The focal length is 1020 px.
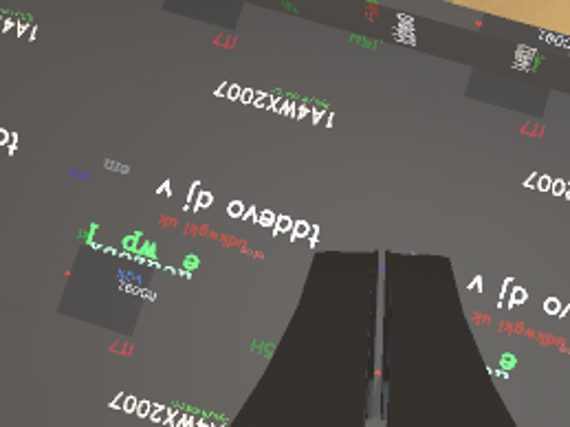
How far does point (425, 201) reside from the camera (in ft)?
0.799

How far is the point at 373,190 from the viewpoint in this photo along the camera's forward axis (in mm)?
246

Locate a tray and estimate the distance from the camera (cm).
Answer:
[119, 238], 25.3 cm

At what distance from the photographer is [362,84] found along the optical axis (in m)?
0.249

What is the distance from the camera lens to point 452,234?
9.52 inches
